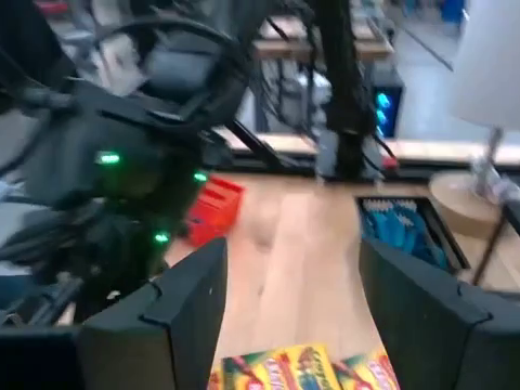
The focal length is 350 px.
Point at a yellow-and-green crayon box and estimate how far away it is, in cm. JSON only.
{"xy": [294, 367], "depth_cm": 34.0}
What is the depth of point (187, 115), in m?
0.220
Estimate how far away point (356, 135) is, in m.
0.644
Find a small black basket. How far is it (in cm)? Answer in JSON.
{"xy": [371, 204], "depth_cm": 53.4}
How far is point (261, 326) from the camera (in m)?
0.401
